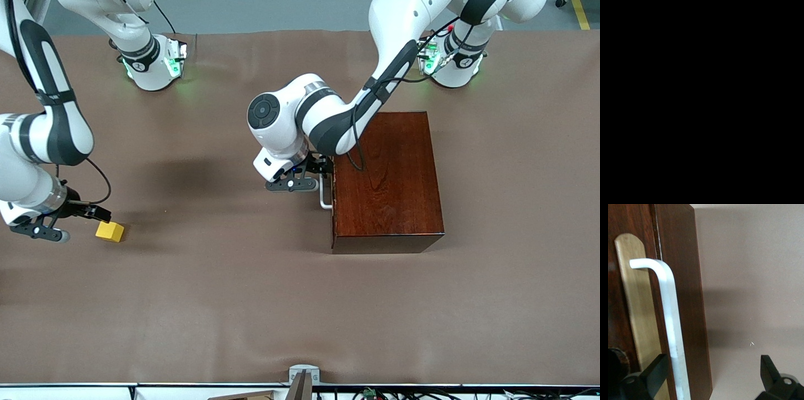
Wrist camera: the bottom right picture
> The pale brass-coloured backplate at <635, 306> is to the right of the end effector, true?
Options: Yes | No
No
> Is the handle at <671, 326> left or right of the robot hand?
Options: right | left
left
